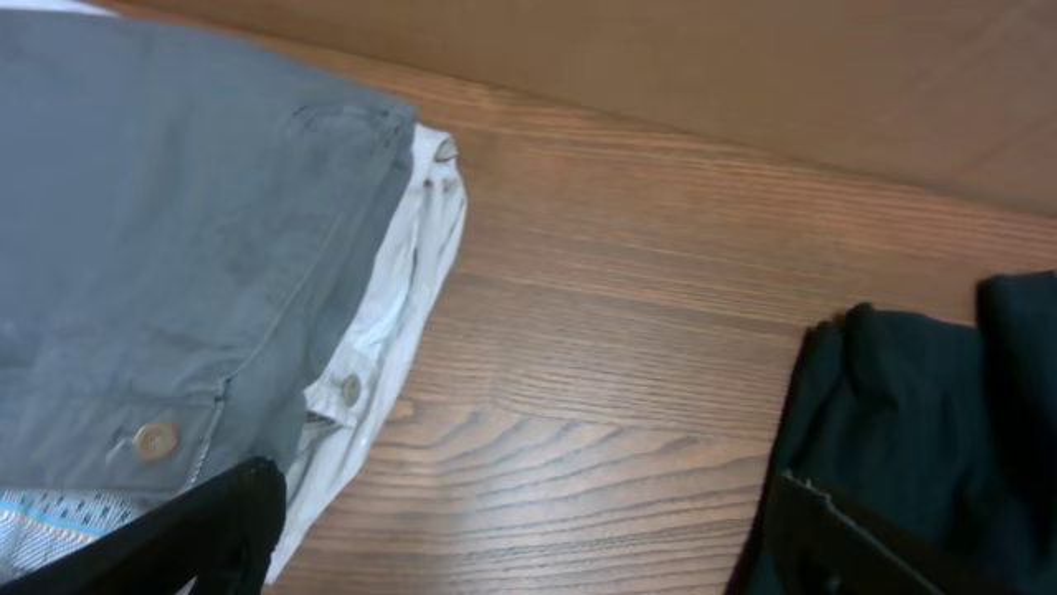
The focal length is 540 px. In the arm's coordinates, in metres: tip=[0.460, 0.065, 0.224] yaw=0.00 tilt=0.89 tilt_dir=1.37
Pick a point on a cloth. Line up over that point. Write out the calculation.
Cloth: at (919, 423)
Where the gripper would land: (429, 517)
Gap right in the image ≈ 0.350 m
Gap up in the image ≈ 0.069 m
Image right, in the arm's axes = (cos(yaw), sin(yaw)) = (cos(0.00), sin(0.00)) = (1.000, 0.000)
Image up, in the arm's axes = (-sin(yaw), cos(yaw)) = (0.000, 1.000)
Move = gap right × image right + gap up × image up = 0.350 × (1.000, 0.000) + 0.069 × (0.000, 1.000) = (0.350, 0.069) m
Target = tip + move = (0.460, 0.065) + (0.350, 0.069) = (0.810, 0.134) m
Length of the move = √(0.350² + 0.069²) = 0.357 m
Lined up before moving (within 0.02 m)? 0.357 ≥ 0.02, so no
